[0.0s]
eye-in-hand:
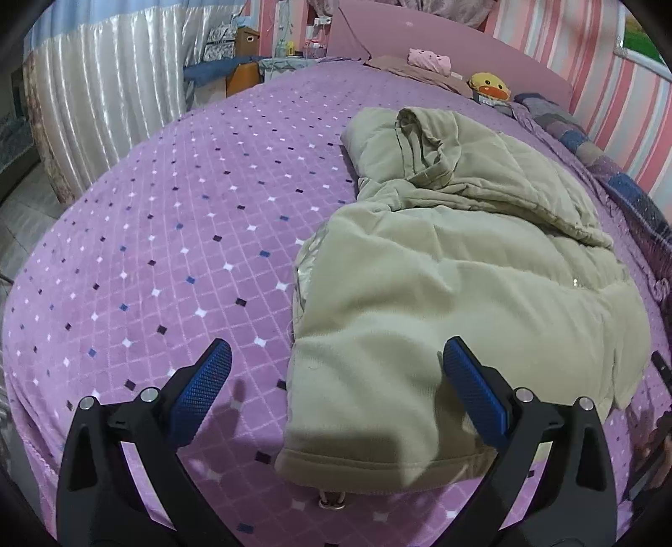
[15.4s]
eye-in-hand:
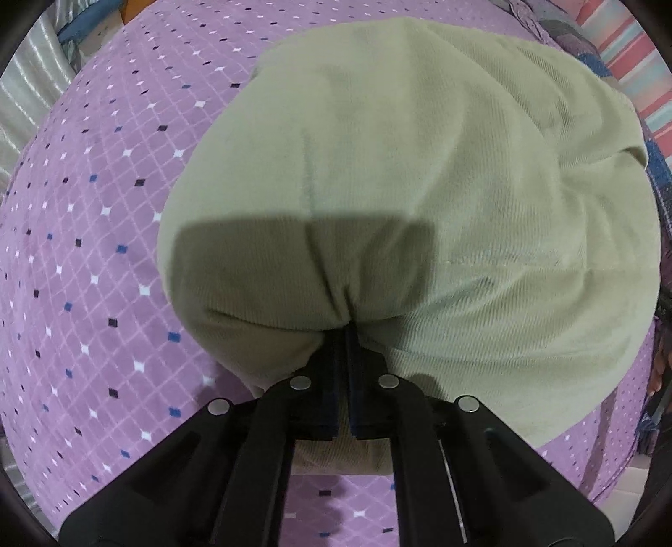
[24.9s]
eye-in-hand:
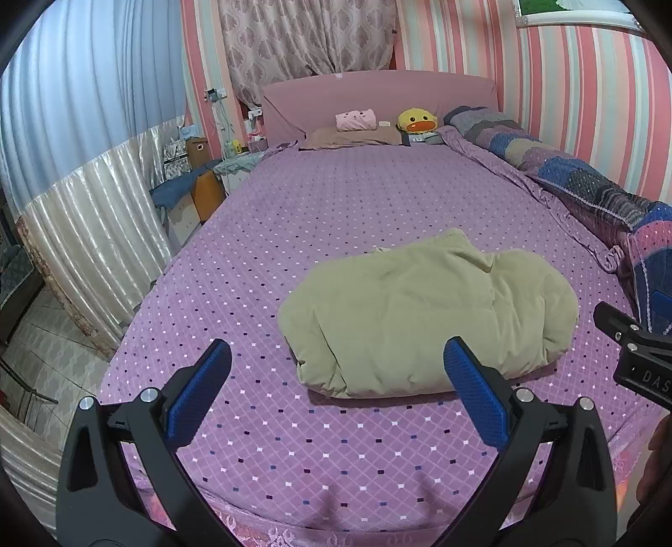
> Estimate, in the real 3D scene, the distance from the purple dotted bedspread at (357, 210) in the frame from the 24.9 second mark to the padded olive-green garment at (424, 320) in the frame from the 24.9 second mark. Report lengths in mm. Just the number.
549
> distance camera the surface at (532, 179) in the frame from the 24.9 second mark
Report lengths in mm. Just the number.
784
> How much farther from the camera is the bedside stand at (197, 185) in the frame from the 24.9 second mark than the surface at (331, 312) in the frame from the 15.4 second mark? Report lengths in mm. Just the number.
1602
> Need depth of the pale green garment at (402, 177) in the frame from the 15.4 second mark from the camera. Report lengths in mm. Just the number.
93
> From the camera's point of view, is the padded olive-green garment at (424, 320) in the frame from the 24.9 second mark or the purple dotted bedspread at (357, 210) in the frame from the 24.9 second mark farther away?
purple dotted bedspread
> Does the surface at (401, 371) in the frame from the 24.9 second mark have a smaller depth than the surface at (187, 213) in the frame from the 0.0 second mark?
no
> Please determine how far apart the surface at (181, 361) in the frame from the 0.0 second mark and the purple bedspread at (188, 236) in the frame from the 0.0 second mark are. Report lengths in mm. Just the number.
119
